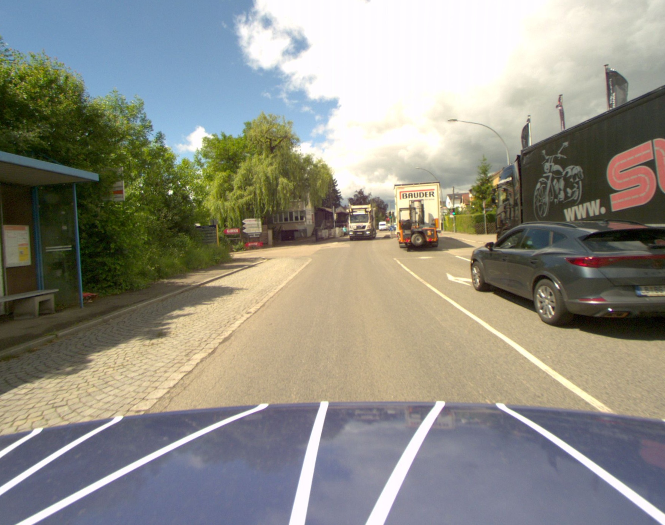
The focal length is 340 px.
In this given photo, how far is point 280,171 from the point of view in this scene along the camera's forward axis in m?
34.6

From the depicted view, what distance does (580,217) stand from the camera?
8992mm

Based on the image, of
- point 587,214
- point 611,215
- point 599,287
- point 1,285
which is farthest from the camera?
point 587,214

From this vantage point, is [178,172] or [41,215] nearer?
[41,215]

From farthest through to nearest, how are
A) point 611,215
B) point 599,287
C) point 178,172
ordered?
point 178,172, point 611,215, point 599,287

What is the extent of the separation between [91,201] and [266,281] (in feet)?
17.5

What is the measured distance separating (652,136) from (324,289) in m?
7.77

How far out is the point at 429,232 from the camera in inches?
720

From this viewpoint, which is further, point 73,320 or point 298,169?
point 298,169

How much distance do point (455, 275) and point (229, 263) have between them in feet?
38.7

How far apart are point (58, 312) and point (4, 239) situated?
6.32ft

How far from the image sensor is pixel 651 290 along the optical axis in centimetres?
383

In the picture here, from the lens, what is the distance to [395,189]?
1940 cm

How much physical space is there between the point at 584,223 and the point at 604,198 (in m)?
1.02

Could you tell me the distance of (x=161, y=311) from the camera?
25.4 ft

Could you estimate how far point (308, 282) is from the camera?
10626 mm

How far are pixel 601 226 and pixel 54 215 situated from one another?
12652 millimetres

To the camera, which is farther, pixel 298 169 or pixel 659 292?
pixel 298 169

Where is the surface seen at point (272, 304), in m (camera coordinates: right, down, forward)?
(-1.38, 0.92, 7.86)

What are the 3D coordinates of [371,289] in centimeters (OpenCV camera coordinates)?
(99, 68, 903)

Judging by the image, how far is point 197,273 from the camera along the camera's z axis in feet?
47.3

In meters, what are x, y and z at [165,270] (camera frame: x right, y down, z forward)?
(-6.27, 0.29, 12.79)

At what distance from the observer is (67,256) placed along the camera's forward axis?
7.11 meters
